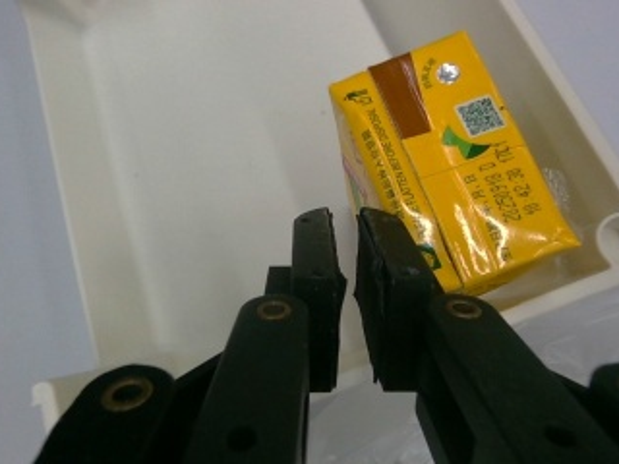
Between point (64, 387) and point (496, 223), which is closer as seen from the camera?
point (496, 223)

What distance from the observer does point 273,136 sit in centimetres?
23.0

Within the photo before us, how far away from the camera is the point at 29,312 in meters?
0.23

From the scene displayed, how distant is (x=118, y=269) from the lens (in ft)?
0.70

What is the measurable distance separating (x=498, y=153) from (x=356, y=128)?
0.04 meters

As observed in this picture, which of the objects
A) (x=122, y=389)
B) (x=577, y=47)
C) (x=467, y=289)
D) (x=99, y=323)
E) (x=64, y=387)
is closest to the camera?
(x=122, y=389)

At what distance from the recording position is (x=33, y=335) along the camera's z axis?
0.23 m

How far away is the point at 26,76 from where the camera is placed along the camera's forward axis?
275mm

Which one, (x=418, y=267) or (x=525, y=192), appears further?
(x=525, y=192)

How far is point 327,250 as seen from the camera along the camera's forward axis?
8.9 centimetres

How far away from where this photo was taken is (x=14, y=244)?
0.24 m

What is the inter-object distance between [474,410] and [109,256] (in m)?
0.20

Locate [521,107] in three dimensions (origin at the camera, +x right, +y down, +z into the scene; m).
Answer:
(0.078, -0.046, 0.151)

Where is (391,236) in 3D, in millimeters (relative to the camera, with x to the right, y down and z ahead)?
(17, 1, 84)

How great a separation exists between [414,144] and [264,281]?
0.415ft

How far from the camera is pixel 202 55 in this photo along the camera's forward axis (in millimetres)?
252

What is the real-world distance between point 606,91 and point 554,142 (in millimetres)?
105

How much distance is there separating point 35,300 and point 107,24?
17.6 centimetres

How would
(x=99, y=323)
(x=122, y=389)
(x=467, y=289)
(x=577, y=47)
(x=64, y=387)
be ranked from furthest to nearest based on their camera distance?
(x=577, y=47) → (x=99, y=323) → (x=64, y=387) → (x=467, y=289) → (x=122, y=389)

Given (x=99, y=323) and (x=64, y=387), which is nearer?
(x=64, y=387)

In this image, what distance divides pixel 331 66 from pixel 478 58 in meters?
0.14

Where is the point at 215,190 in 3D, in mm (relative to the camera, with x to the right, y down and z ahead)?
(-50, -22, 228)

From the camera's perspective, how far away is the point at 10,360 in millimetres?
225
